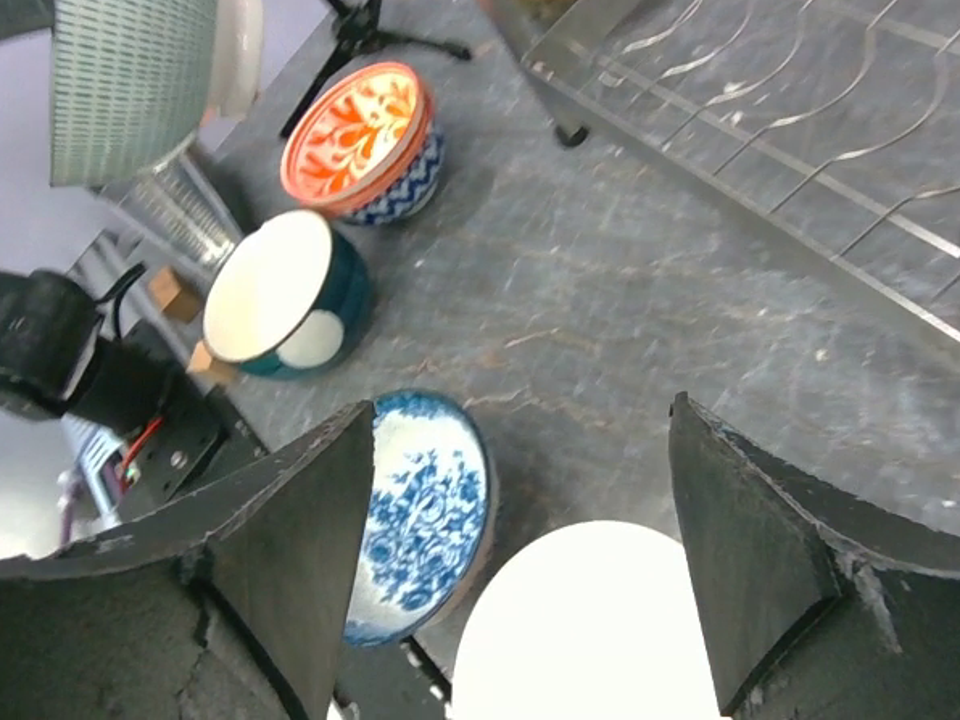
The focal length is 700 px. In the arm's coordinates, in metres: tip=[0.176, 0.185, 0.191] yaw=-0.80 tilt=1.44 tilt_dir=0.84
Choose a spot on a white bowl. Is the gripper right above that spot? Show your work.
White bowl: at (590, 622)
Spot straight below the gripper: (737, 576)
Offset right in the image ~ -0.053 m
Offset up in the image ~ -0.018 m
Image right, in the arm's axes = (cos(yaw), sin(yaw)) = (cos(-0.80), sin(-0.80)) = (0.697, -0.717)
Image up, in the arm's axes = (-sin(yaw), cos(yaw)) = (0.717, 0.697)
Move = offset right * image right + offset up * image up = -0.053 * (0.697, -0.717) + (-0.018) * (0.717, 0.697) = (-0.050, 0.025) m
Target = tip + move = (0.176, 0.185) + (-0.050, 0.025) = (0.126, 0.210) m
Length of the move = sqrt((-0.050)**2 + 0.025**2) = 0.056 m
Lined up (within 0.02 m)? 0.056 >= 0.02, so no
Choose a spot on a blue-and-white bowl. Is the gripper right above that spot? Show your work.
Blue-and-white bowl: at (429, 509)
Spot straight below the gripper: (737, 576)
Offset right in the image ~ -0.152 m
Offset up in the image ~ 0.047 m
Image right, in the arm's axes = (cos(yaw), sin(yaw)) = (cos(-0.80), sin(-0.80)) = (0.697, -0.717)
Image up, in the arm's axes = (-sin(yaw), cos(yaw)) = (0.717, 0.697)
Move = offset right * image right + offset up * image up = -0.152 * (0.697, -0.717) + 0.047 * (0.717, 0.697) = (-0.072, 0.142) m
Target = tip + move = (0.176, 0.185) + (-0.072, 0.142) = (0.104, 0.327) m
Length of the move = sqrt((-0.072)**2 + 0.142**2) = 0.159 m
Lined up (within 0.02 m)? 0.159 >= 0.02, so no
